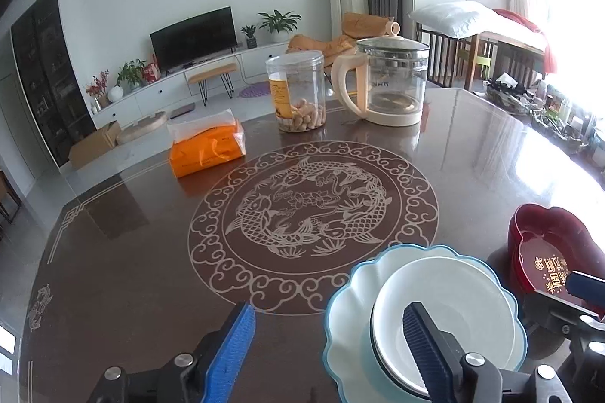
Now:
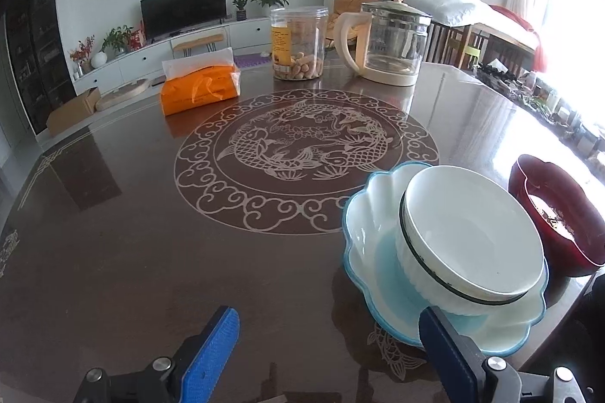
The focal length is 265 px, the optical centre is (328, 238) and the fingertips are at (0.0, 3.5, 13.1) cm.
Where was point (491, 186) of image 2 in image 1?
[473, 272]
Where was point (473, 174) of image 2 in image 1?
[454, 260]
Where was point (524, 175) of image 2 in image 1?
[520, 234]
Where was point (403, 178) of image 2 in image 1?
[388, 266]
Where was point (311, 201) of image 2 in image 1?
[309, 280]
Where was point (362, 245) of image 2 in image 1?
[345, 337]
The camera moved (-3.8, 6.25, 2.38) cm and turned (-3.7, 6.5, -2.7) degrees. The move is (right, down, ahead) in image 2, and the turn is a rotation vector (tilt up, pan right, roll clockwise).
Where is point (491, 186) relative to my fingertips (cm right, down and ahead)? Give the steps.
Same point in image 1: (473, 272)
Lens distortion: too large to triangulate
Depth by eye ≈ 18.2 cm
Right of the camera ≈ 13.2 cm
Down from the camera ≈ -4.2 cm
Offset = (right, down, depth) - fingertips = (13.2, -4.2, 18.2) - (0.0, 3.5, 13.1) = (13.2, -7.7, 5.1) cm
Between the fingers? no
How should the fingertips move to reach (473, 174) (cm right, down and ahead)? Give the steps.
Same point in image 1: (454, 260)
Lens distortion: too large to triangulate
Depth by eye ≈ 18.6 cm
Right of the camera ≈ 11.7 cm
Down from the camera ≈ -5.2 cm
Offset = (right, down, depth) - fingertips = (11.7, -5.2, 18.6) - (0.0, 3.5, 13.1) = (11.7, -8.7, 5.5) cm
Between the fingers? no
